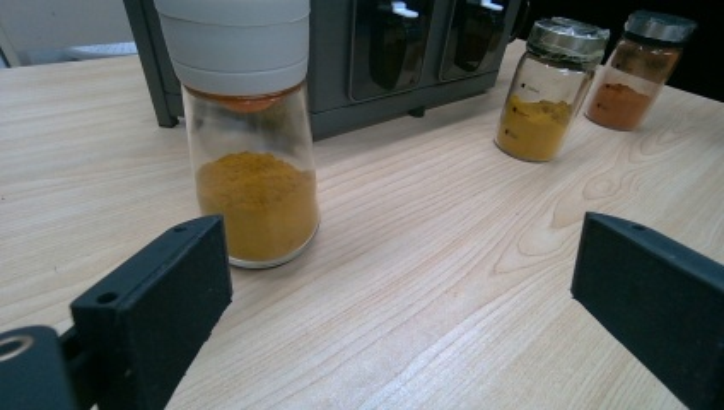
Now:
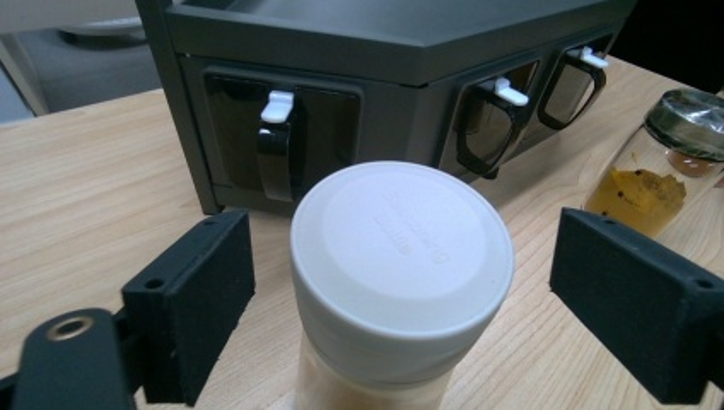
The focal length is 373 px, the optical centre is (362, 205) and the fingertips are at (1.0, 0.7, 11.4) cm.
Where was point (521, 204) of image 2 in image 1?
[441, 132]
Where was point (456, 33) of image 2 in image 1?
out of view
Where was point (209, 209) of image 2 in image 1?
[164, 120]
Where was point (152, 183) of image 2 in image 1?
[119, 107]
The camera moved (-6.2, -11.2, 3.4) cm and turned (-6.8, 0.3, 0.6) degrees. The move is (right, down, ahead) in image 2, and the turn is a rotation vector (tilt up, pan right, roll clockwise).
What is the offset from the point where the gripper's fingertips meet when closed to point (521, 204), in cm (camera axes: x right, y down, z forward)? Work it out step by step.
Same point in image 1: (441, 132)
Lens distortion: small
Without the rotation = (441, 132) rotated by (6.8, -0.3, -0.6) degrees = (440, 84)
Parallax in y = 84 - 204 = -120 px
Pixels from centre = 84 - 205 = -121 px
Depth = (focal length * move down - pixels from centre * move ahead) / parallax = (373 * (-11.2) - (-121) * 3.4) / (-120) = (-4177.6 - (-411.4)) / (-120) = -3766.2 / (-120) = 31.4 cm
Right of the camera: about 13.5 cm
Down from the camera: about -0.2 cm
From the fingertips = (right, down, depth) - fingertips = (13.5, -0.2, 31.4) - (1.0, 0.7, 11.4) = (12.5, -0.9, 20.0) cm
Between the fingers? no
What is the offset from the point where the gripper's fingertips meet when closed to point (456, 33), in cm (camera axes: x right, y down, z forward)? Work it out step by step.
Same point in image 1: out of view, so can't triangulate
Depth by eye: about 18.9 cm
Right of the camera = (x - centre x) * depth / focal length = (456 - 362) * 18.9 / 373 = 4.8 cm
Down from the camera = (y - centre y) * depth / focal length = (33 - 205) * 18.9 / 373 = -8.7 cm
From the fingertips = (right, down, depth) - fingertips = (4.8, -8.7, 18.9) - (1.0, 0.7, 11.4) = (3.8, -9.4, 7.5) cm
Between the fingers? no
